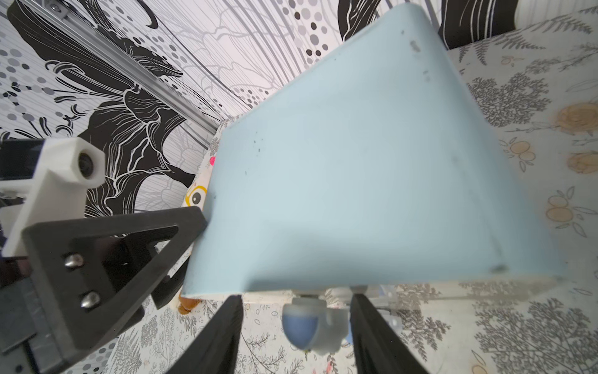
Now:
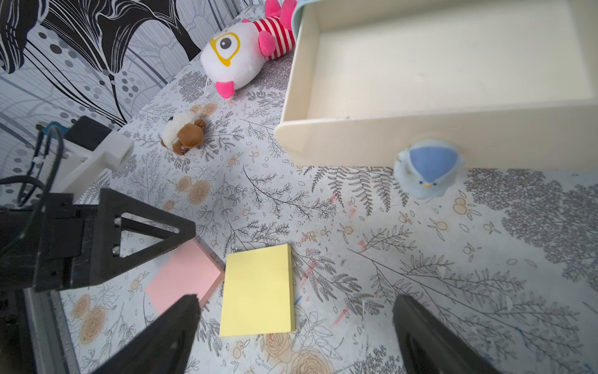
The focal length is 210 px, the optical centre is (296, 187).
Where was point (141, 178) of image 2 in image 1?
[161, 346]
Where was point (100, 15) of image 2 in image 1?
[107, 199]
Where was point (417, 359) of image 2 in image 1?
on the gripper
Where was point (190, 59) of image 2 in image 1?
[188, 187]
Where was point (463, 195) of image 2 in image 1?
[480, 361]
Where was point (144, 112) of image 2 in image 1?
hidden
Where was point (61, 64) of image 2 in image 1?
hidden
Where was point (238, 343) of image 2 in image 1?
out of view
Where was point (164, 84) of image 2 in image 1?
hidden
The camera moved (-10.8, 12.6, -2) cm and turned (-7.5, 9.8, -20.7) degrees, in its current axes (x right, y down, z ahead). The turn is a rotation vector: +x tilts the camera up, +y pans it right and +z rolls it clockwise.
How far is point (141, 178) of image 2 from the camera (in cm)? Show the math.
Same point in image 1: (161, 346)
Lens distortion: small, but non-square pixels can throw off triangulation
Estimated depth ≈ 38.8 cm
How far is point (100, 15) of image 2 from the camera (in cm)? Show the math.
Same point in image 1: (107, 199)
Lens distortion: small, but non-square pixels can throw off triangulation
Estimated depth ≈ 45.8 cm
